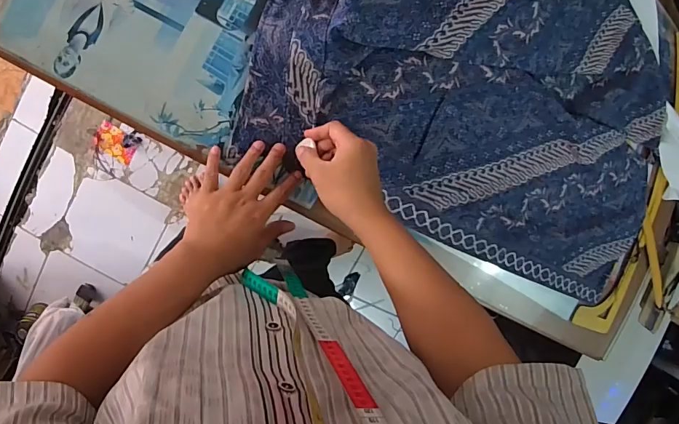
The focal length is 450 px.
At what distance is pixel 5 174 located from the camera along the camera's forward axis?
112.5 centimetres

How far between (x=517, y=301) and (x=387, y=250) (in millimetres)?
393

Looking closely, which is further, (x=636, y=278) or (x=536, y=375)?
(x=636, y=278)

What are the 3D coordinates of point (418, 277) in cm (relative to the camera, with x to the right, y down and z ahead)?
(8.0, 6.5, 44.1)

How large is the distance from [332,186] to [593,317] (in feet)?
2.19

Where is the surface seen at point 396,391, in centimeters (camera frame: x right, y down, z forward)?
(4.6, 13.2, 31.3)

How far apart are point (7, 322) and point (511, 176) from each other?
61.03 inches

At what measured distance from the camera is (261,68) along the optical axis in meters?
0.51

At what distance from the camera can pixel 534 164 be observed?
66.3 cm

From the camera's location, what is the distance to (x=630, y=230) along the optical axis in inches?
29.08

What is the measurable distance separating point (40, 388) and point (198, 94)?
1.216 feet

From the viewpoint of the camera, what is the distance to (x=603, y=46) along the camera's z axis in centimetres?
64.8

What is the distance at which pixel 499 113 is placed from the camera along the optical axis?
0.63m

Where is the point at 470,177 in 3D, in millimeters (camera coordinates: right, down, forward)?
(191, -45, 630)

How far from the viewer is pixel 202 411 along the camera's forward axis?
0.24m

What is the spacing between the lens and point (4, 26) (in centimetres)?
40.5

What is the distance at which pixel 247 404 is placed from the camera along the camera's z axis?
0.26m

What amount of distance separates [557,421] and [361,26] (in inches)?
18.21

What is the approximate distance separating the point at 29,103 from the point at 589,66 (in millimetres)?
1463
